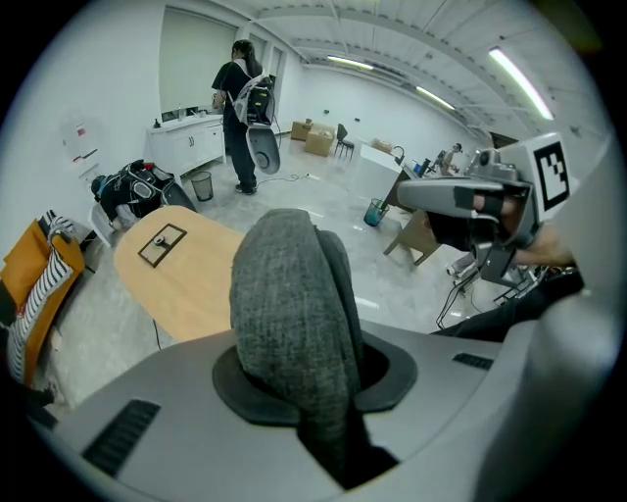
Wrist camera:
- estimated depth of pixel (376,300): 105.0 centimetres
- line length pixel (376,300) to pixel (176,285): 120.9 centimetres
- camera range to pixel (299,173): 219.0 centimetres
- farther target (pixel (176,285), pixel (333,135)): pixel (333,135)
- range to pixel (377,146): 391.1 centimetres
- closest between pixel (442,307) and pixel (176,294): pixel (176,294)
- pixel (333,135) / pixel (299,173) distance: 178.8 centimetres
